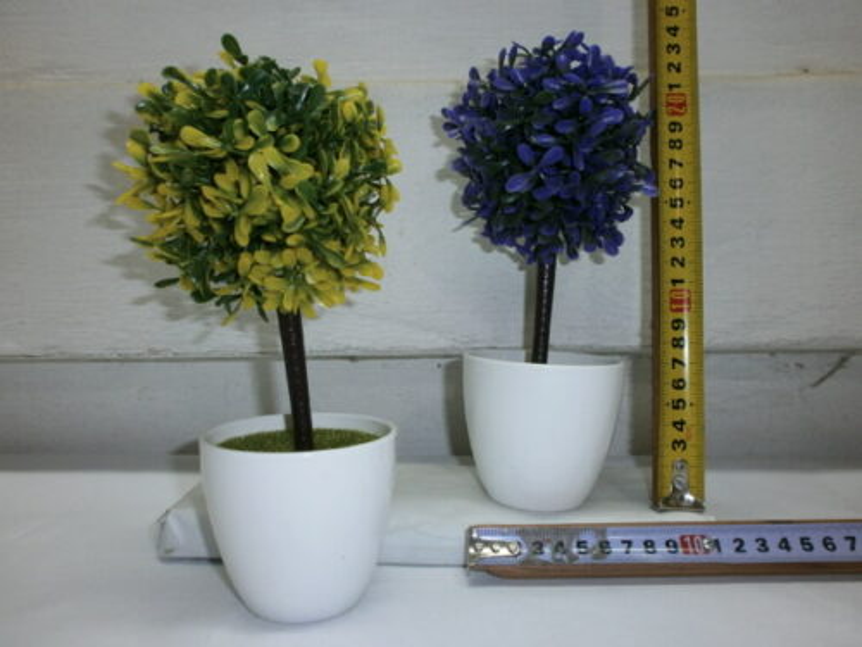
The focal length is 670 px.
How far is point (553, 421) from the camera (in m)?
0.292
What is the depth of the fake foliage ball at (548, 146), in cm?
32.3
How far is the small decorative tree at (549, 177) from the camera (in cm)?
32.6
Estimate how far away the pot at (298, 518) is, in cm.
27.2
